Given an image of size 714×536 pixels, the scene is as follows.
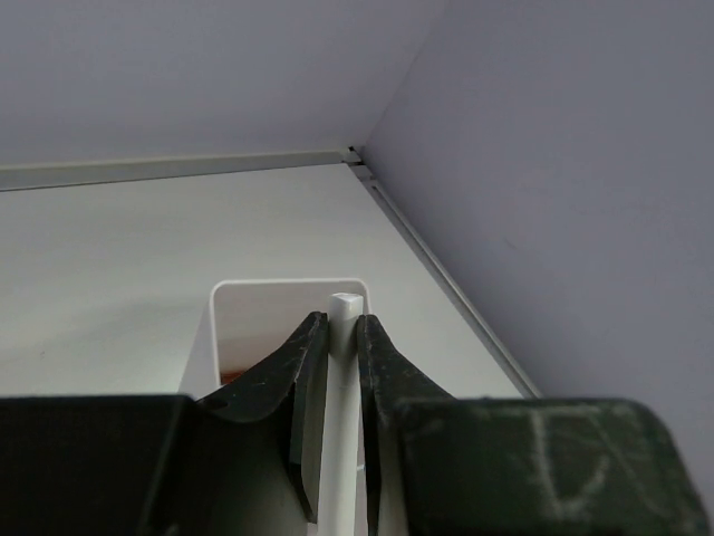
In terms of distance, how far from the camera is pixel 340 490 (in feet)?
0.48

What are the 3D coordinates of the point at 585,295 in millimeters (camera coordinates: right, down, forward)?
(239, 22, 461)

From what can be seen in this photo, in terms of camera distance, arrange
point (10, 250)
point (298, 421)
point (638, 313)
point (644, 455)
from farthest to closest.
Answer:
point (638, 313), point (10, 250), point (298, 421), point (644, 455)

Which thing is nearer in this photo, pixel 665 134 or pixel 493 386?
pixel 665 134

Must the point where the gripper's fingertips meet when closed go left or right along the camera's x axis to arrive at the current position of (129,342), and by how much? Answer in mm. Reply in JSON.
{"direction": "left", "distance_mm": 160}

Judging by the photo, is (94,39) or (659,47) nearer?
(94,39)

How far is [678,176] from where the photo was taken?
1.248 feet

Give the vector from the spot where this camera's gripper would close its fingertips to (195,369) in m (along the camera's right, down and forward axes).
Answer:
(-0.086, 0.037, 0.093)

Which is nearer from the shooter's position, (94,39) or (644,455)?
(644,455)

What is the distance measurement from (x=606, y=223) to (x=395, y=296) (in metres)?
0.22

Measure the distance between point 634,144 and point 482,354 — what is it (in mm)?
253

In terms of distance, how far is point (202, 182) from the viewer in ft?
1.44

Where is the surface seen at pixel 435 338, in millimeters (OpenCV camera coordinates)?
(80, 68, 461)

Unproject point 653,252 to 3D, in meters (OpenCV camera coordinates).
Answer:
(0.277, -0.020, 0.408)

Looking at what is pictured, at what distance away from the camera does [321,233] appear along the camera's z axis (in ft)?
1.56

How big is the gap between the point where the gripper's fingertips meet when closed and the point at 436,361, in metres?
0.31

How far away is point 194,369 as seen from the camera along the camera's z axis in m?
0.25

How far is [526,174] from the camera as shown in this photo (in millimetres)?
480

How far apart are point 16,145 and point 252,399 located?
15.95 inches

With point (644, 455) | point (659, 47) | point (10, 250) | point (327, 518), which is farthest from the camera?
point (659, 47)

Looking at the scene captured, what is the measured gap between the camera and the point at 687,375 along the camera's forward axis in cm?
40.8

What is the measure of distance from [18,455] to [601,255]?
19.37 inches

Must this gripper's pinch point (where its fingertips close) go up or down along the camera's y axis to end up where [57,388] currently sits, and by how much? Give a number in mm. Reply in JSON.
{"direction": "down", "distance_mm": 56}

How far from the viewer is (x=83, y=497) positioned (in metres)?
0.03

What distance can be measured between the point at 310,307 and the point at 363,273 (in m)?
0.21

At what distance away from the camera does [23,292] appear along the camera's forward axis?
29.9cm

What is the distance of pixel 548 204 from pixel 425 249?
0.16 m
